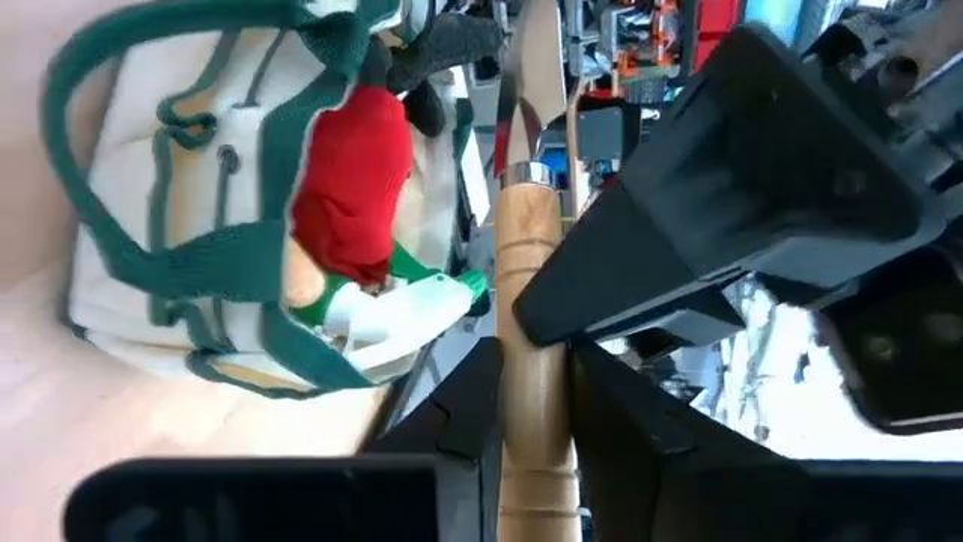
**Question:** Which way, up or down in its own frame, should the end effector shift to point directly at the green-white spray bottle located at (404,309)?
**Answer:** Down.

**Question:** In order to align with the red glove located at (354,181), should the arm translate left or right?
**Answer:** Left.

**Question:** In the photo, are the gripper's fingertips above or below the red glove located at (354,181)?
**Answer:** Below.

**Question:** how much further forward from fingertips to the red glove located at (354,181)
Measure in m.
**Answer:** Approximately 0.123 m.

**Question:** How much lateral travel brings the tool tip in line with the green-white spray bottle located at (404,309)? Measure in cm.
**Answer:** Left 4.9 cm.

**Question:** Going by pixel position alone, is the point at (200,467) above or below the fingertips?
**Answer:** Below.

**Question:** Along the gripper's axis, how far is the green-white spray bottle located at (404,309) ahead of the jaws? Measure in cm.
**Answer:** Approximately 11.5 cm.

